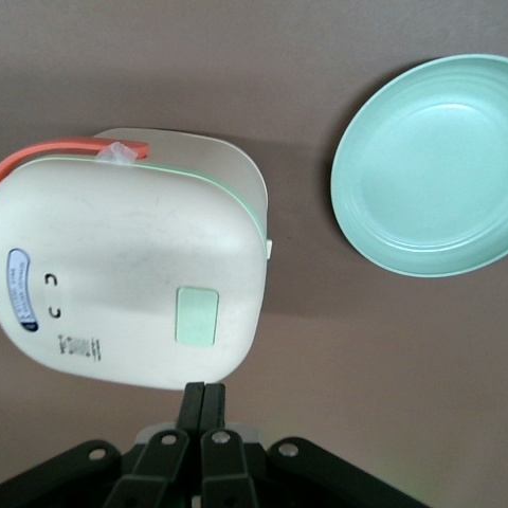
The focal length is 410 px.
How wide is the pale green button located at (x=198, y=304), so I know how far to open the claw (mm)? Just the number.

25

